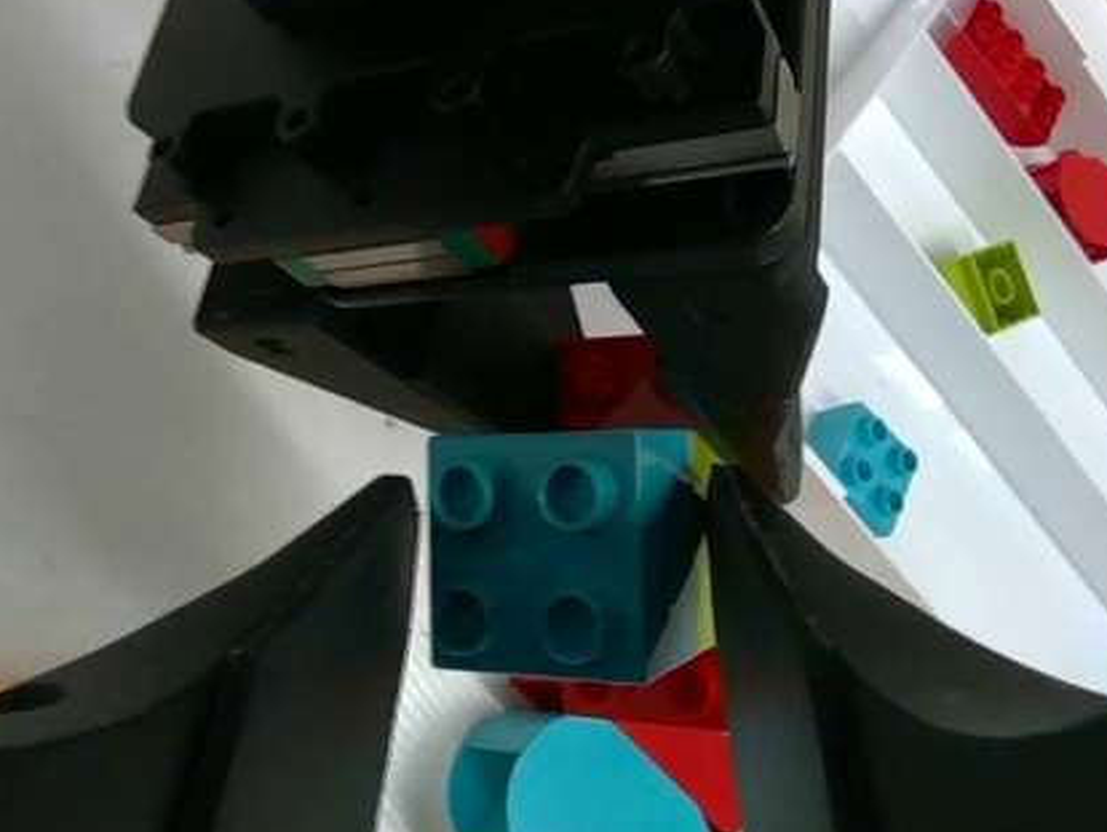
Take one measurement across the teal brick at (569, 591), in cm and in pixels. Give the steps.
Actual span: about 3.1 cm
Endpoints: (569, 434), (569, 680)
Span in pixels = 680 - 434 = 246 px
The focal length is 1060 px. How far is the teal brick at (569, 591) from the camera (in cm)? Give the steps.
Distance from the camera = focal length * actual span / span in pixels = 1060 * 3.1 / 246 = 13.4 cm
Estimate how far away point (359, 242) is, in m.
0.113
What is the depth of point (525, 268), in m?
0.115
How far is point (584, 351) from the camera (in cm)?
17.9
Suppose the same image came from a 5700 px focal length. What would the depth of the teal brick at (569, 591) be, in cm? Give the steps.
Distance from the camera = focal length * actual span / span in pixels = 5700 * 3.1 / 246 = 71.8 cm
